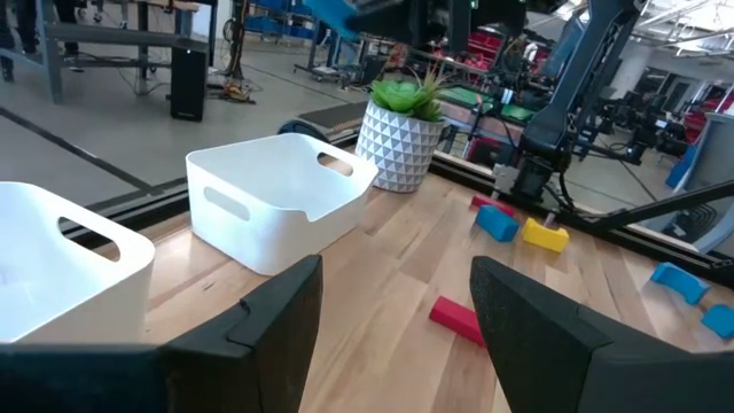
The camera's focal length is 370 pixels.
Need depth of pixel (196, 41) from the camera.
Depth: 326.1 cm.
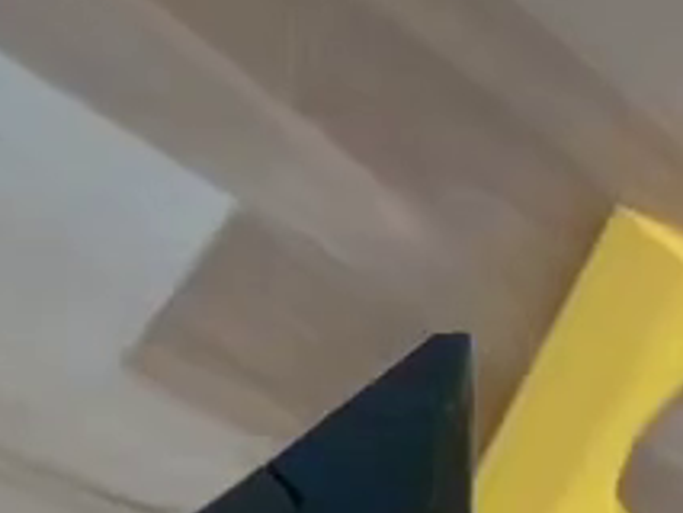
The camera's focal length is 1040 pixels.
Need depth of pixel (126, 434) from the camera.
Depth: 18.2 cm.
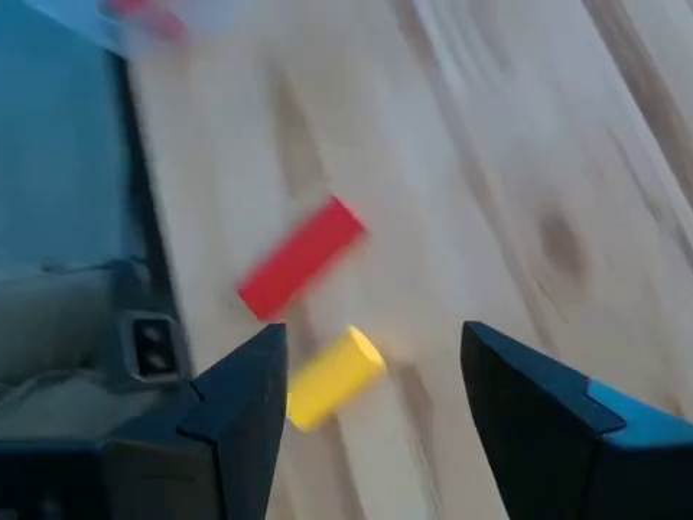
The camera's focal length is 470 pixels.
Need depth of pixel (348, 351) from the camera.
Depth: 26.2 cm.
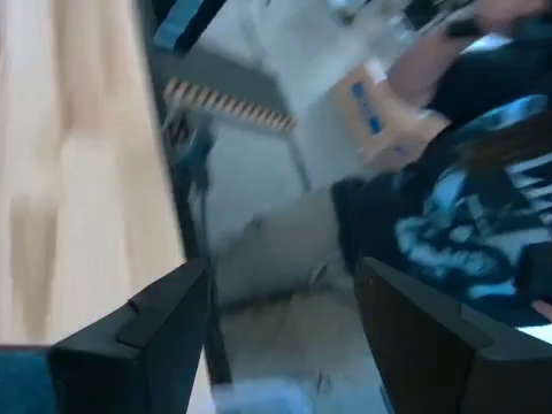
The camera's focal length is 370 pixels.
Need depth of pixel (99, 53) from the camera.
Depth: 36.2 cm.
